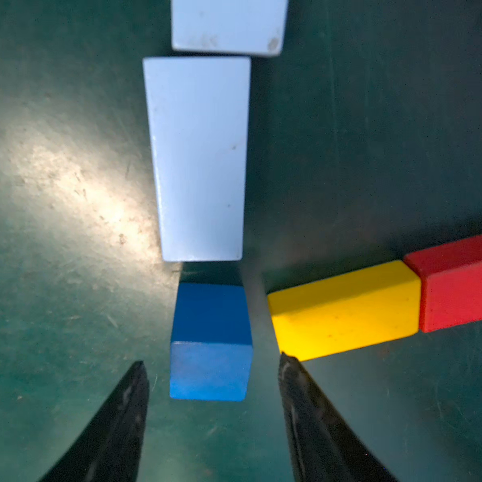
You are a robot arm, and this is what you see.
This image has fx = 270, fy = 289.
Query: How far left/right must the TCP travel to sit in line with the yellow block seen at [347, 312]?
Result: Maybe 5.2 cm to the right.
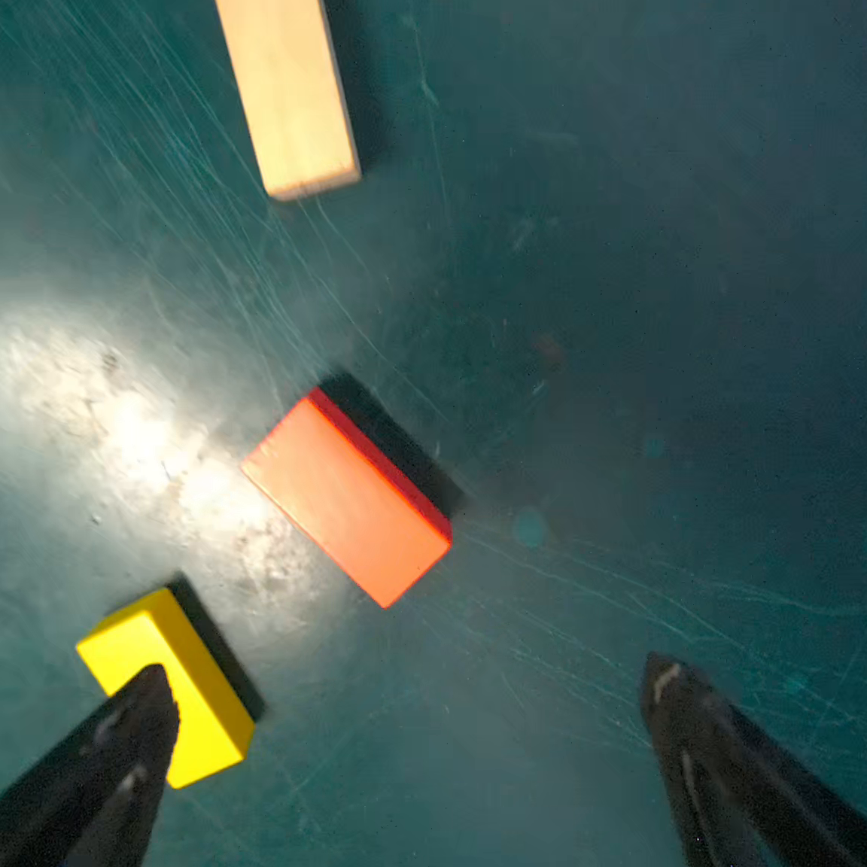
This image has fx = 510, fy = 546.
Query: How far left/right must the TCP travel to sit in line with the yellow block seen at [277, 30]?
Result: Maybe 3.6 cm to the left.
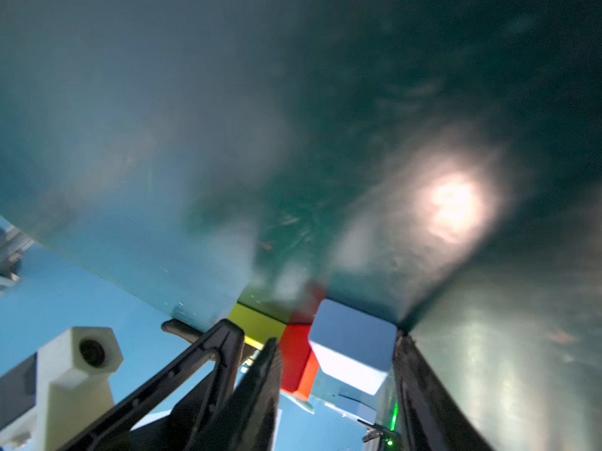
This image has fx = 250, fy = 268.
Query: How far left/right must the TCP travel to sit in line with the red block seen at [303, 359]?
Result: Maybe 1.9 cm to the left.
